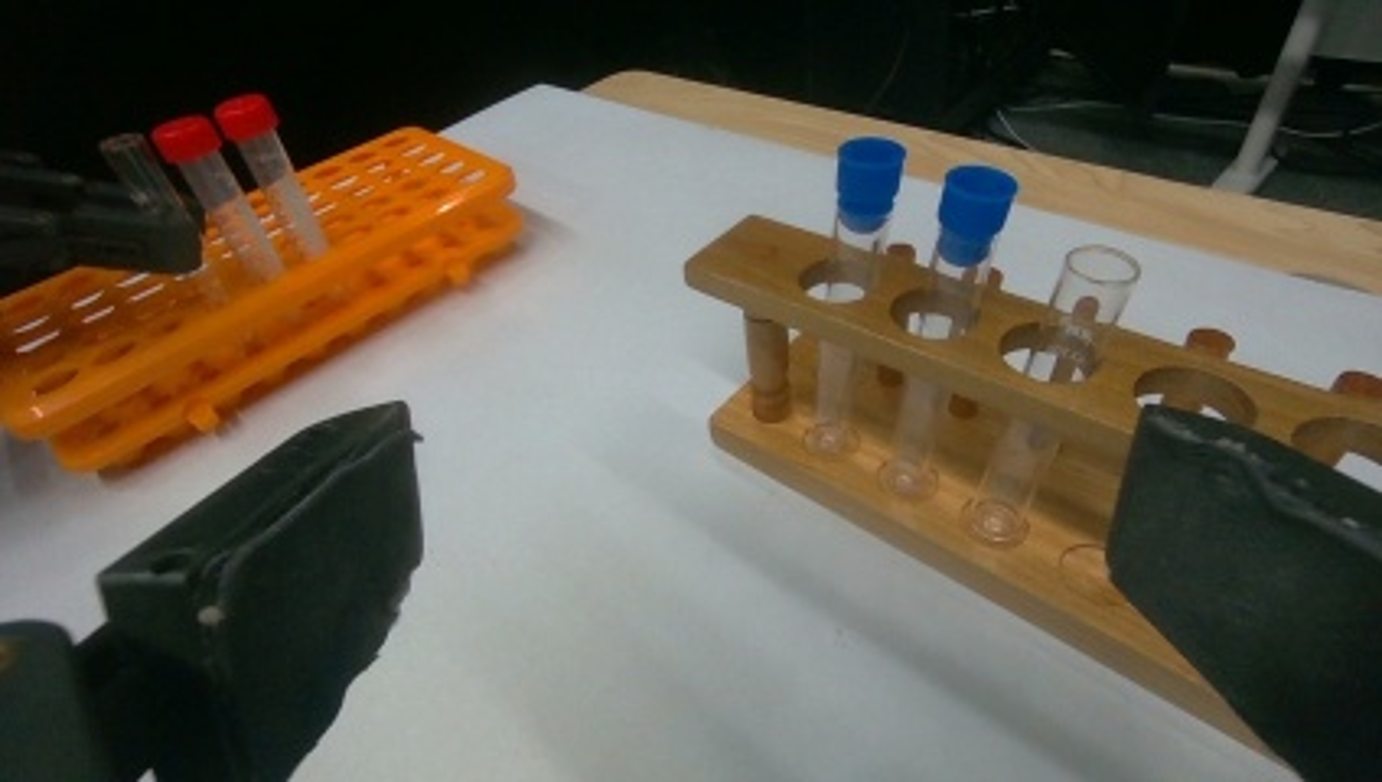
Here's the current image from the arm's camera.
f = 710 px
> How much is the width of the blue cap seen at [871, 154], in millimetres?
I'd put it at 14 mm.
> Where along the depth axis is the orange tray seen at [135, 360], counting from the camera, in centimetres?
I'd estimate 29.4 cm.
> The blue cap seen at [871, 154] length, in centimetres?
around 2.2 cm
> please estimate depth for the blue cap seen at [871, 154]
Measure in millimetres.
The blue cap seen at [871, 154] sits about 172 mm away.
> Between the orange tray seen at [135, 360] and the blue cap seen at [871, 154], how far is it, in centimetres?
Straight line: 30.5 cm.
